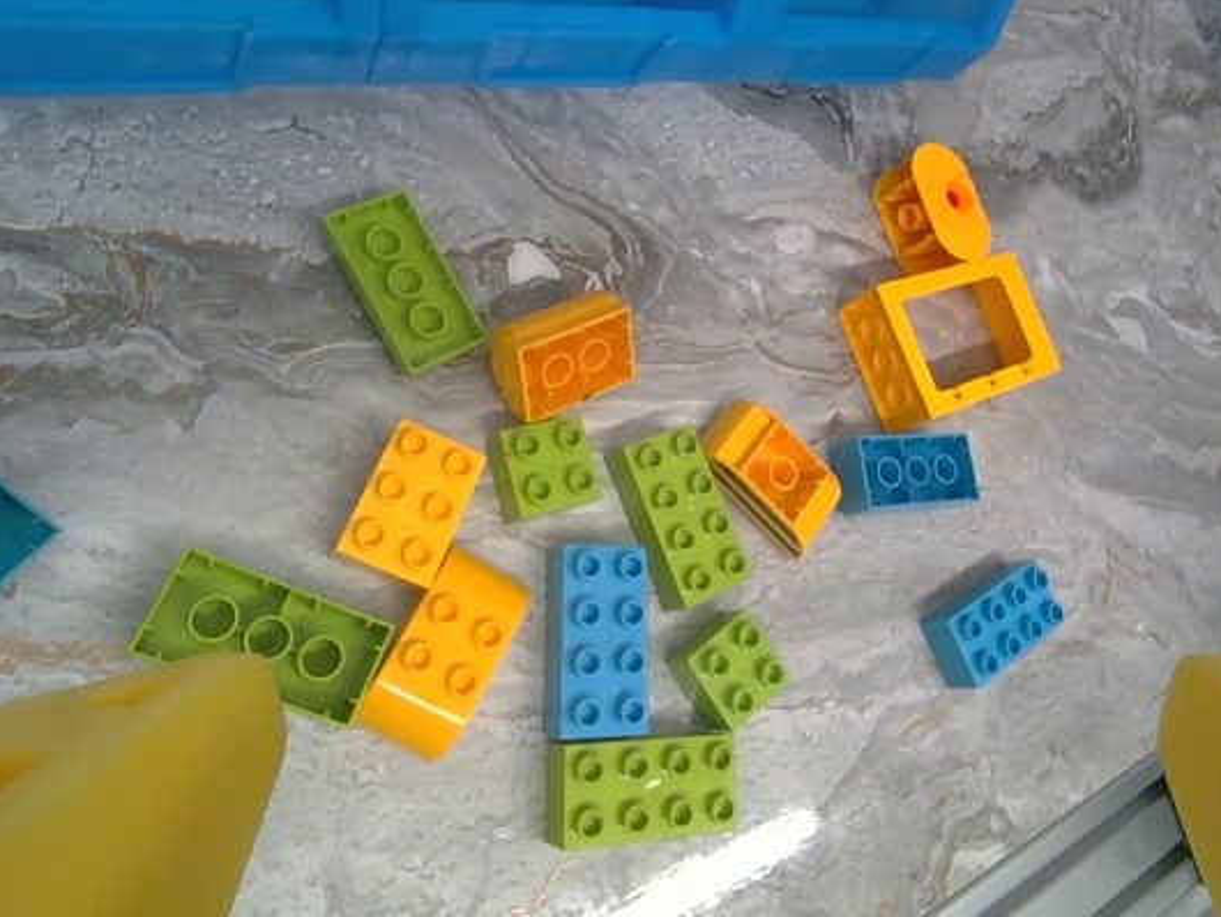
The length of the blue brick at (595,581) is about 62 mm.
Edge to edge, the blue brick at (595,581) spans 35 mm.
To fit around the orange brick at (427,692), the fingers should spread 31 mm.
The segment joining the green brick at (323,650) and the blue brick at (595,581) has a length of 89 mm.
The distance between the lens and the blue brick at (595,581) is 314 mm.
